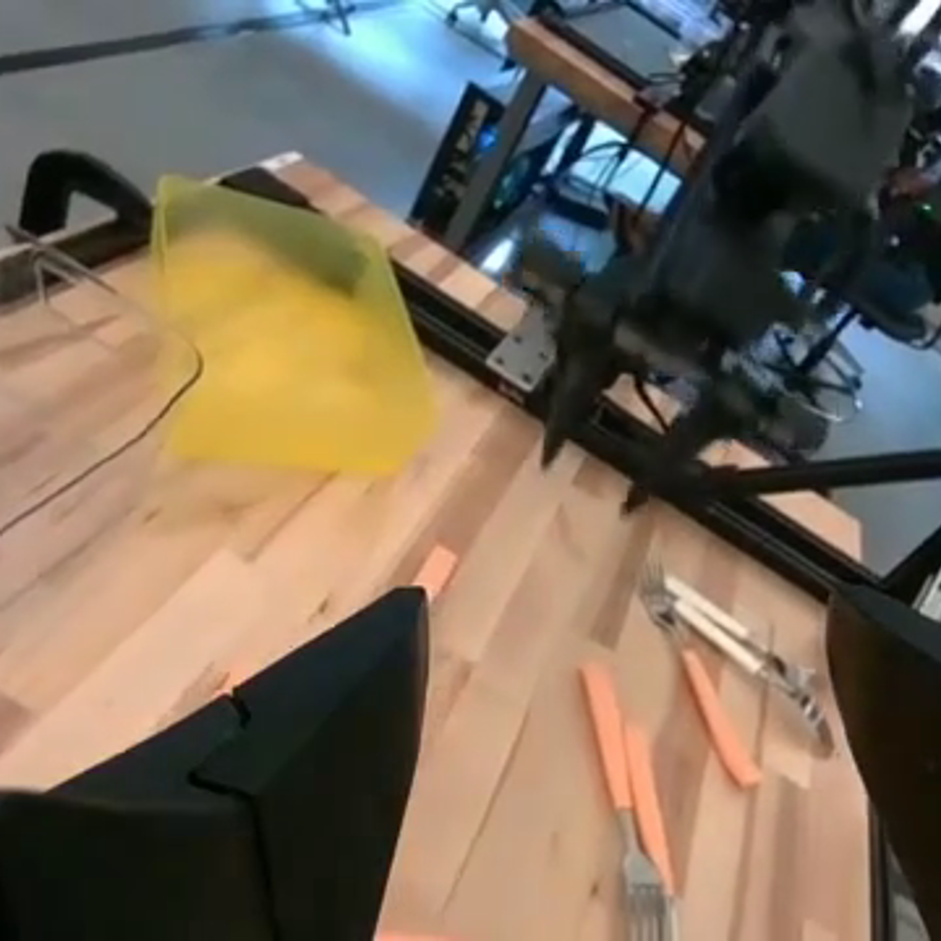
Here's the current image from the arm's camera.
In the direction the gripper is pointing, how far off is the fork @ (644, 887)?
Approximately 28.5 cm
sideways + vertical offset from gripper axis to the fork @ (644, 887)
Right: 4.2 cm and down: 33.6 cm
